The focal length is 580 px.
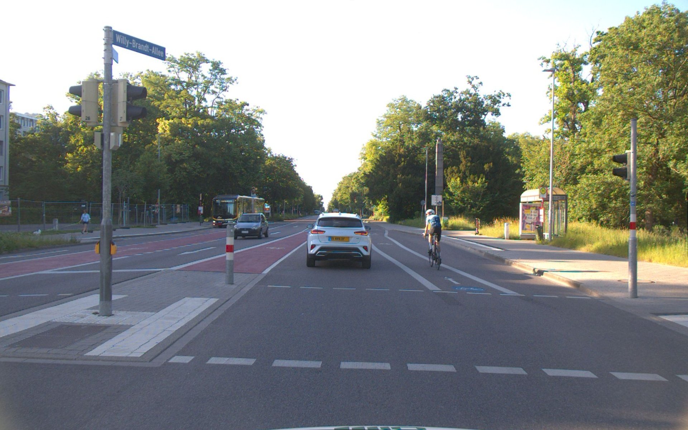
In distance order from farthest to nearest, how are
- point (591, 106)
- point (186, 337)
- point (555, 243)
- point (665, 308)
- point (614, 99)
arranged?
point (591, 106) → point (614, 99) → point (555, 243) → point (665, 308) → point (186, 337)

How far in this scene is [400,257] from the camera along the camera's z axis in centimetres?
2087

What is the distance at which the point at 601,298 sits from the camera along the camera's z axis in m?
11.5

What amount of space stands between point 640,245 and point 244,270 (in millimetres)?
14437

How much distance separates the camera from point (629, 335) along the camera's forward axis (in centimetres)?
780

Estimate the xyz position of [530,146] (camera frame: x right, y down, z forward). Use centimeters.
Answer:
(1738, -591, 5546)

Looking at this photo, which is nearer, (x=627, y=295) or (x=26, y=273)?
(x=627, y=295)

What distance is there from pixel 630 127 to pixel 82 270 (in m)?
40.5

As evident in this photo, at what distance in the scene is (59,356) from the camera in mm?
5962

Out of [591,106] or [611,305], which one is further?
[591,106]

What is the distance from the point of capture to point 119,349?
6347 mm

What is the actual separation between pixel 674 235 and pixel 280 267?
14132 millimetres

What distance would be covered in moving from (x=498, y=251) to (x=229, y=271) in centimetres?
1262

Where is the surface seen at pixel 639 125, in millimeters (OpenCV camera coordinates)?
(21582, -6120, 43072)

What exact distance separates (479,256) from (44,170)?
67.2m

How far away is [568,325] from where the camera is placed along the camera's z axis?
8.40 meters

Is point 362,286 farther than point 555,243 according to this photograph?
No

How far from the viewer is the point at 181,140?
240ft

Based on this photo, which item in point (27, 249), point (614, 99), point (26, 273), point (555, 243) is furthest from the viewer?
point (614, 99)

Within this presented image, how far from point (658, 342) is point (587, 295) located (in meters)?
4.44

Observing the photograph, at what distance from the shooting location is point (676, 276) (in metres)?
14.3

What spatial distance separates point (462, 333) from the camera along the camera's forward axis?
7.52 meters

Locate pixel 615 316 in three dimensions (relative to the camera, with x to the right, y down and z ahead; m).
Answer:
(4.24, 1.60, 9.22)
